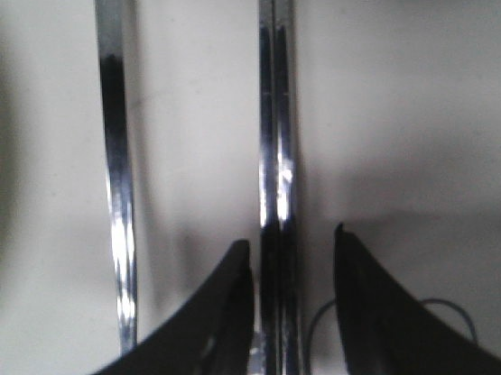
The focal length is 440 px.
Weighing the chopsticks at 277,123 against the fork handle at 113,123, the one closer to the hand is the chopsticks.
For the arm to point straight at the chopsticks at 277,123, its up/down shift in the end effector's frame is 0.034 m up.
